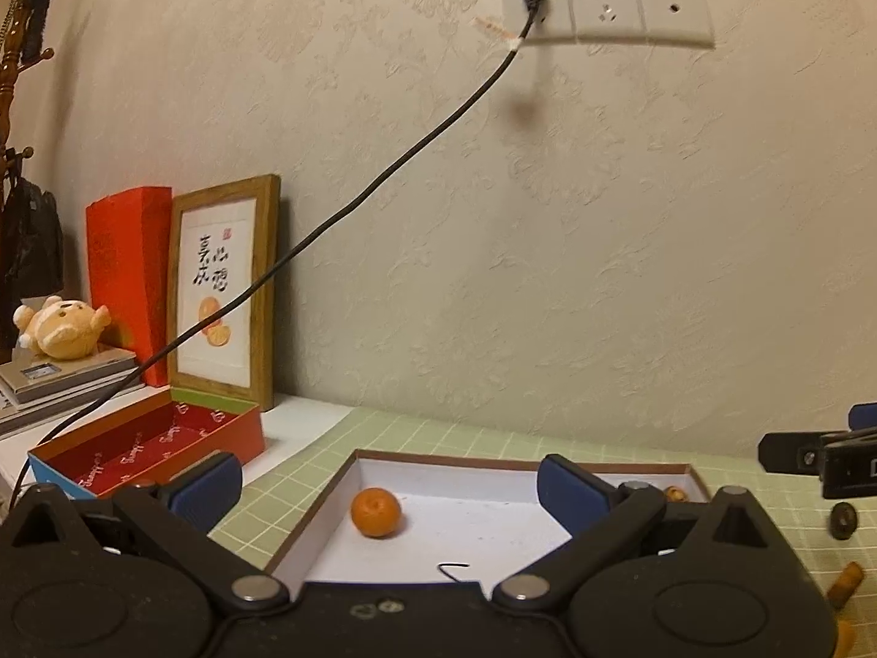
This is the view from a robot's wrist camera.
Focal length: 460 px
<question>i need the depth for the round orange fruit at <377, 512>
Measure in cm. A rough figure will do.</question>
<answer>37 cm</answer>
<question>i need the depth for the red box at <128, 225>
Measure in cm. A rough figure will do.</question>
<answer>72 cm</answer>
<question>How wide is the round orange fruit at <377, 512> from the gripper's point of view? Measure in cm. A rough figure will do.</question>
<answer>4 cm</answer>
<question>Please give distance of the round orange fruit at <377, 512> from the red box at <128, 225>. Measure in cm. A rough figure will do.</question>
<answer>70 cm</answer>
